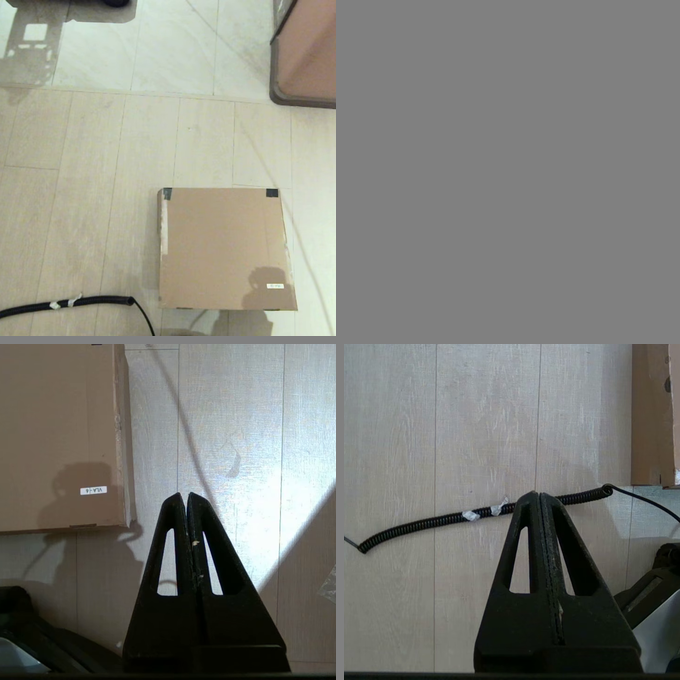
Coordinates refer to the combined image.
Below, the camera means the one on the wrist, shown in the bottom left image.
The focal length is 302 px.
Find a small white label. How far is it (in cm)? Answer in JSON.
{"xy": [93, 490], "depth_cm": 49.3}
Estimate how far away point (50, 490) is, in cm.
49.1
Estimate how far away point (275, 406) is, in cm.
66.2
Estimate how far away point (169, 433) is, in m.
0.66
